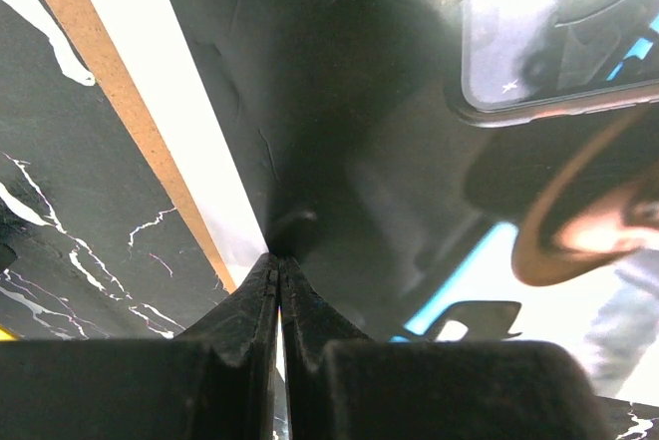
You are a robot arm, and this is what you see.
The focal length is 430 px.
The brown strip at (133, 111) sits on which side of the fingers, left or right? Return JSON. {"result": "left"}
